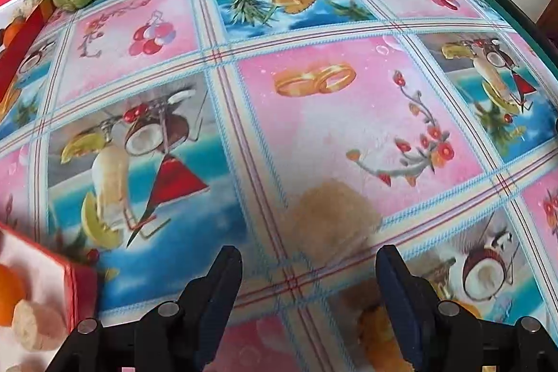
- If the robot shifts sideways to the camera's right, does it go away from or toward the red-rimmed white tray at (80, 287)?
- away from
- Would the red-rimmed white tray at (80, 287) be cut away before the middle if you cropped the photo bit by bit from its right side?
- no
